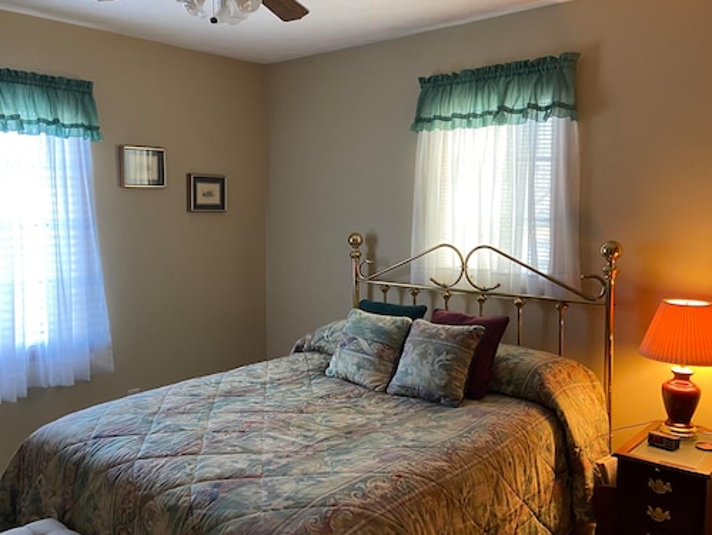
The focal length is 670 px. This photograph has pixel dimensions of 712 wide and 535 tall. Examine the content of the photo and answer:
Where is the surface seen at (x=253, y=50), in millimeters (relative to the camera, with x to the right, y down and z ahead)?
(-666, -1404, 4316)

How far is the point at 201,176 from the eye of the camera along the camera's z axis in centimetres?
437

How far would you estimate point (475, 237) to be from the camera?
3675 millimetres

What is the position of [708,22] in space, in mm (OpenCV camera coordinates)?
(1515, -1057, 2972)

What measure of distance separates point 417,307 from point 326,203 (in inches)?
46.1

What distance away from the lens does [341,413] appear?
280 cm

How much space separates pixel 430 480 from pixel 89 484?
1.15m

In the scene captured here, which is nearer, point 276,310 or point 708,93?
point 708,93

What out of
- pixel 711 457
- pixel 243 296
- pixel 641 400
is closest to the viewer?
pixel 711 457

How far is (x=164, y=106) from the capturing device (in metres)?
4.14

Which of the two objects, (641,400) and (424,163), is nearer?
(641,400)

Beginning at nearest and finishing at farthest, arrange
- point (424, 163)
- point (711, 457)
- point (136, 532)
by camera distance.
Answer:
point (136, 532)
point (711, 457)
point (424, 163)

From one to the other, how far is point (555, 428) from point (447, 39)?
2.19 m

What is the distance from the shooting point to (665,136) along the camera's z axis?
311cm

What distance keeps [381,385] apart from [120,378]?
178cm

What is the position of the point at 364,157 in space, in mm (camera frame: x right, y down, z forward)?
(52, -689, 4213)

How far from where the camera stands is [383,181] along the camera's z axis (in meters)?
4.13

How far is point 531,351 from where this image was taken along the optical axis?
319 cm

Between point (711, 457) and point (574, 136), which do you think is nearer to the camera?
point (711, 457)

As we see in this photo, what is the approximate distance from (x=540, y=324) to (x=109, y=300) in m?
2.45

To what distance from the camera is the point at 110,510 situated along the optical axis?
2.16 m

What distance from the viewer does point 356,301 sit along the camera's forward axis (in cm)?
419

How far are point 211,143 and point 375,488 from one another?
300 cm
